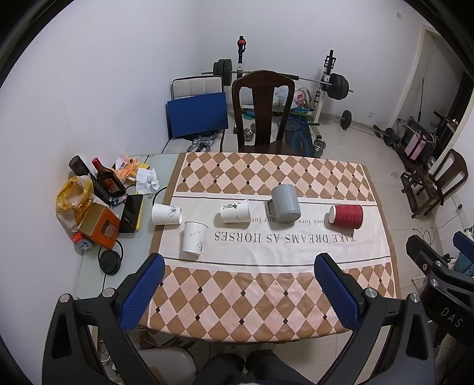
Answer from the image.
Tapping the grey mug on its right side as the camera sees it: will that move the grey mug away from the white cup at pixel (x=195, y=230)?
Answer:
no
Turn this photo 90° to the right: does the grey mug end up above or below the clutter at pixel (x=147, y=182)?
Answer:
below
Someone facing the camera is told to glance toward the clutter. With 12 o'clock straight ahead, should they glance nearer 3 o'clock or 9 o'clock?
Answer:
3 o'clock
